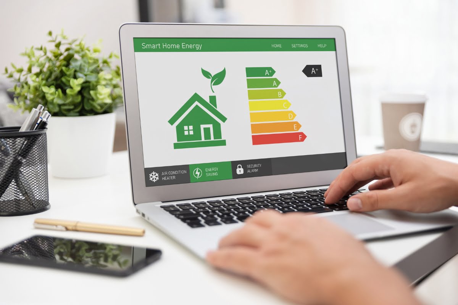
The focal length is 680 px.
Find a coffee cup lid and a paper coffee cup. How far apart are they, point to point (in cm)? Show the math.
Coffee cup lid: pixel (403, 98), depth ~ 125.3 cm
Paper coffee cup: pixel (402, 119), depth ~ 125.7 cm
Gap across the image ~ 4.0 cm
Depth gap = 125.7 - 125.3 = 0.4 cm
Total distance = sqrt(gap across the image**2 + depth gap**2) = sqrt(4.0**2 + 0.4**2) = 4.0 cm
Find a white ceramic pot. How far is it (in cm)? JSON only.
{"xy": [80, 145], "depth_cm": 111.1}
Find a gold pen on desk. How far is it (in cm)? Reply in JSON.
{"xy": [85, 227], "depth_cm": 82.3}
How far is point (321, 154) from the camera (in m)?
1.007
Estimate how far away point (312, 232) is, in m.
0.686
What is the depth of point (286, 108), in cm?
99.8
